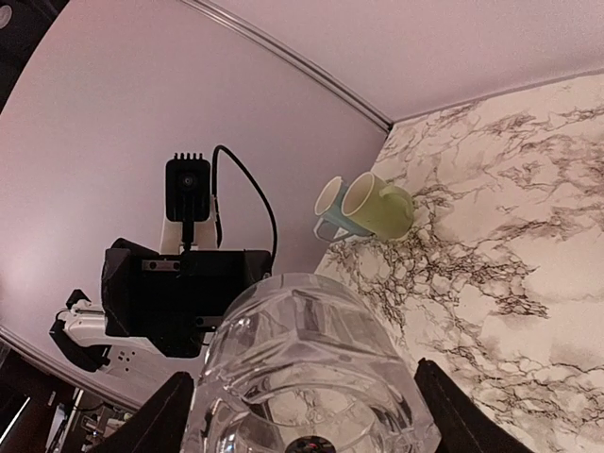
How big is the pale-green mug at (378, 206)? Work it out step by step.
True size ≈ 12.1 cm
Edge pixels: (348, 189), (410, 224)
Size in the image = √((410 − 348)² + (224 − 189)²) = 71 px
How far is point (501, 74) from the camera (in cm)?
42.1
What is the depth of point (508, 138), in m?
0.387
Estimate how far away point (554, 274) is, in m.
0.246
